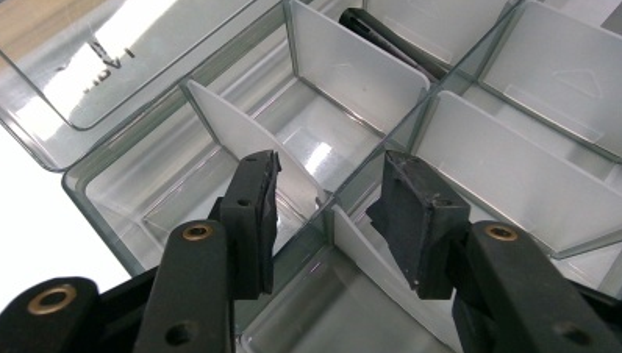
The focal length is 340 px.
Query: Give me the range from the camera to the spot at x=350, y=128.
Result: approximately 0.146 m
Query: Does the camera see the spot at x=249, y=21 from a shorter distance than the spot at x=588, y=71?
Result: no
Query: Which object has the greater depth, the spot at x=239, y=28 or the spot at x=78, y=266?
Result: the spot at x=239, y=28
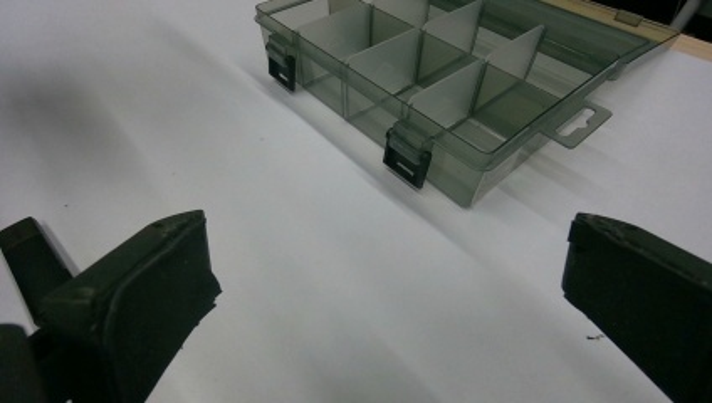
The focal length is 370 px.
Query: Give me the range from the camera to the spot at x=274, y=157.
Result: approximately 0.215 m
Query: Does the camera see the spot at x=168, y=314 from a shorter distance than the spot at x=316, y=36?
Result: yes
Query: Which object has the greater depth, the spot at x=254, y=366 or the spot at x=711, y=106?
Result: the spot at x=711, y=106
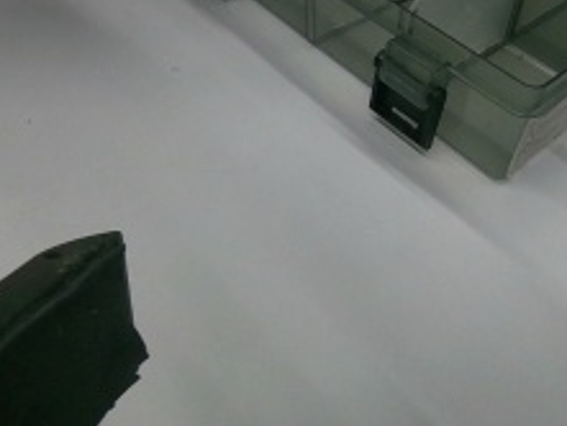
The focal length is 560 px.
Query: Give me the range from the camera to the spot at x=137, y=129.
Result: approximately 0.200 m
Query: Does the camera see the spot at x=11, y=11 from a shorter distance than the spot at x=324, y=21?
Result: no
